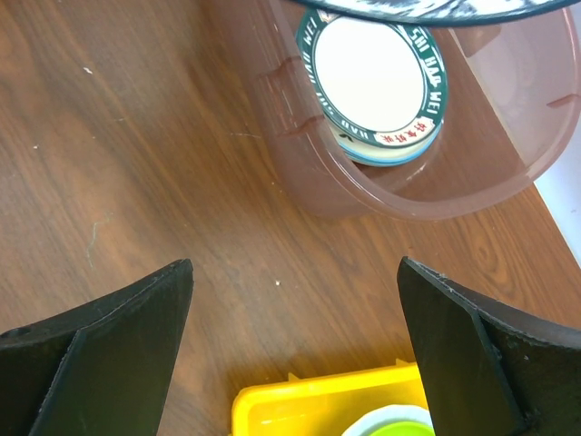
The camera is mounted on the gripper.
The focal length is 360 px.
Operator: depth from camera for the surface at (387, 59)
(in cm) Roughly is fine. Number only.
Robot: 43
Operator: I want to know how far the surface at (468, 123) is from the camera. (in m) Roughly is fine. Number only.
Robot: 0.47
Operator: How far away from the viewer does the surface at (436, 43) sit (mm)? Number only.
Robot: 443
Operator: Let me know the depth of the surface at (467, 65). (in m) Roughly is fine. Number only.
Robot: 0.45
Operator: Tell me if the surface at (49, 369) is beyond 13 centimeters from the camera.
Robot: No.
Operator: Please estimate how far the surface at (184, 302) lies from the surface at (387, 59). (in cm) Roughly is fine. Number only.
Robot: 40
